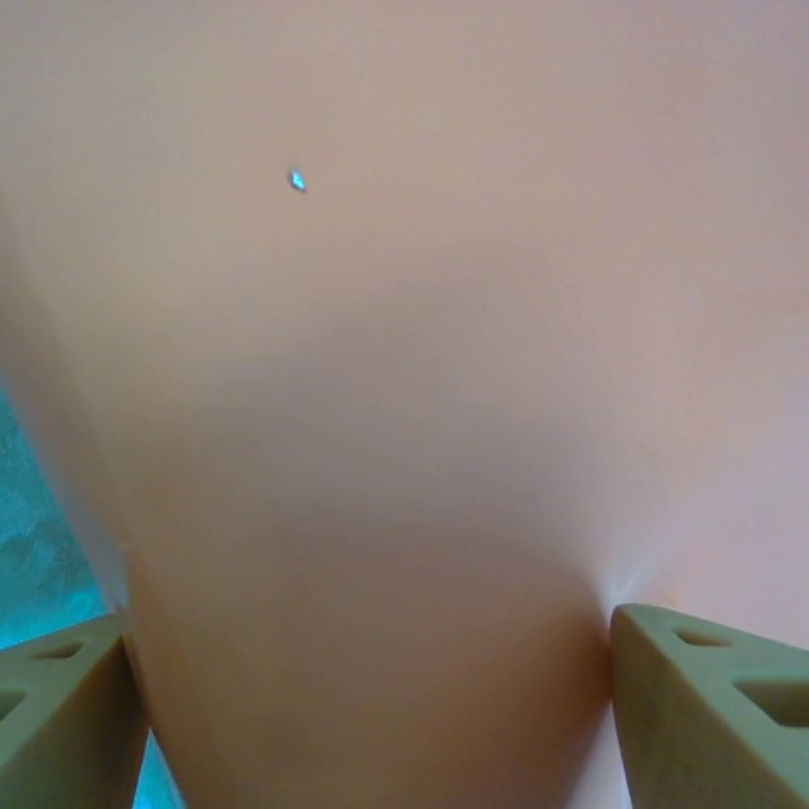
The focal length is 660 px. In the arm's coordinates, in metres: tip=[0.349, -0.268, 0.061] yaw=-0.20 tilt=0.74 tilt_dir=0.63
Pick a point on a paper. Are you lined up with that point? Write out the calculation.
Paper: pixel (391, 388)
Going straight down, the gripper lands at: (373, 639)
Gap right in the image ≈ -0.002 m
Gap up in the image ≈ 0.035 m
Image right, in the arm's axes = (cos(yaw), sin(yaw)) = (cos(-0.20), sin(-0.20)) = (0.980, -0.199)
Image up, in the arm's axes = (-sin(yaw), cos(yaw)) = (0.199, 0.980)
Move = gap right · image right + gap up · image up = -0.002 · (0.980, -0.199) + 0.035 · (0.199, 0.980) = (0.005, 0.035) m
Target = tip + move = (0.349, -0.268) + (0.005, 0.035) = (0.354, -0.233) m
Length of the move = √(0.005² + 0.035²) = 0.035 m
Lined up (within 0.02 m)? 0.035 ≥ 0.02, so no
